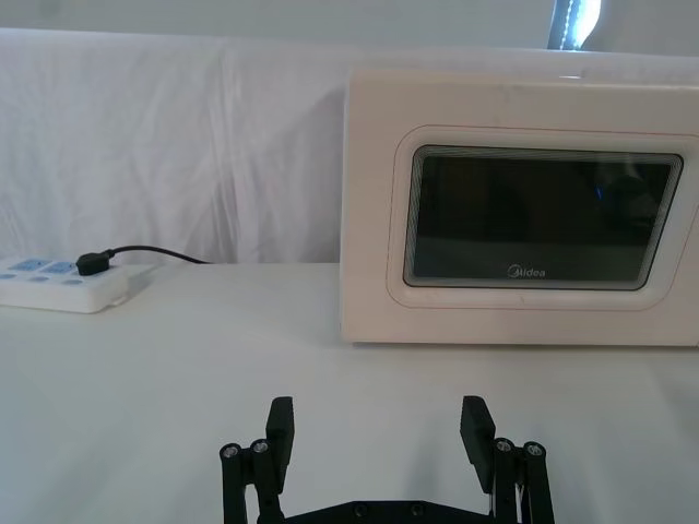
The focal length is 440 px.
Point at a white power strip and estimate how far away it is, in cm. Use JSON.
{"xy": [33, 283], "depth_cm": 47.7}
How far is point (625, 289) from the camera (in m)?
0.402
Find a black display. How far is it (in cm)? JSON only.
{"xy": [500, 217], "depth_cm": 37.1}
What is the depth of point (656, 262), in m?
0.391
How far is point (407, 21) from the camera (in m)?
0.806
